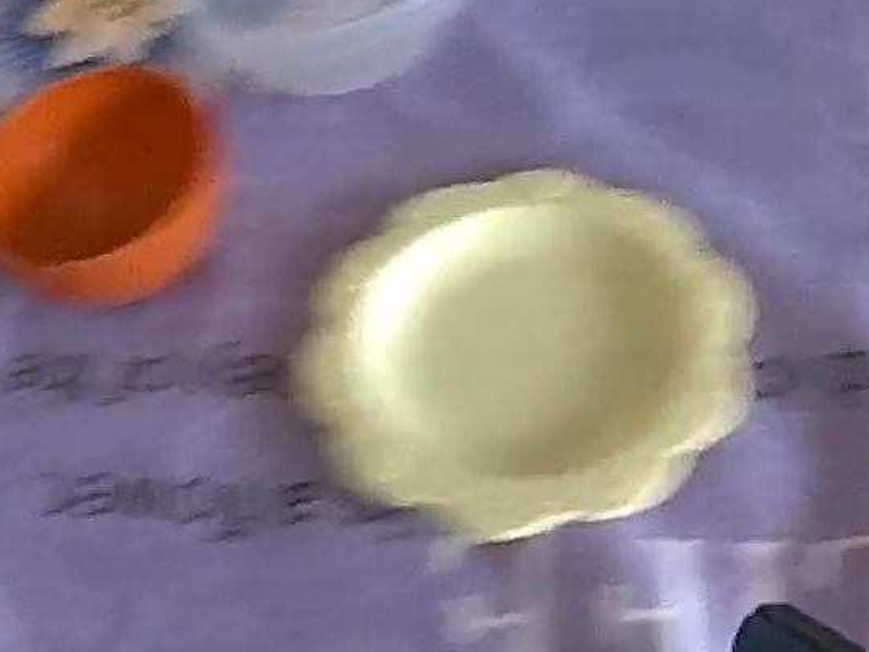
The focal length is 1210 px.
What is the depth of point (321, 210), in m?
0.309
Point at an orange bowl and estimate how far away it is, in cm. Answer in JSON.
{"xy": [93, 192], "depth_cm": 31.3}
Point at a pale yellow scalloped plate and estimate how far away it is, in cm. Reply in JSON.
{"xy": [524, 359], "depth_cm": 27.1}
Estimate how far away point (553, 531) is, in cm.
24.5
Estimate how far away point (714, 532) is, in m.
0.237
